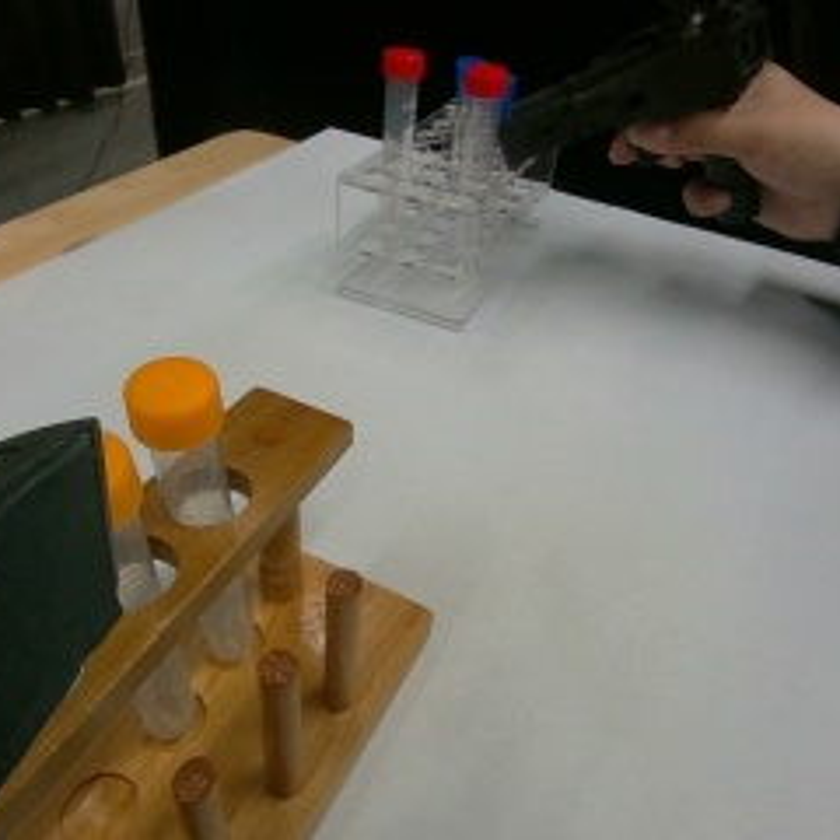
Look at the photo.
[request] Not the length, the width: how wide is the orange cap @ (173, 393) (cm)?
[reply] Around 2.0 cm
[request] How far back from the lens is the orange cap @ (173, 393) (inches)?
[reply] Around 6.6 in
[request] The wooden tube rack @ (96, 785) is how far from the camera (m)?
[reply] Around 0.209 m
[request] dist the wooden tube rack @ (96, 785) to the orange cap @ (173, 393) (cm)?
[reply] Around 12.0 cm
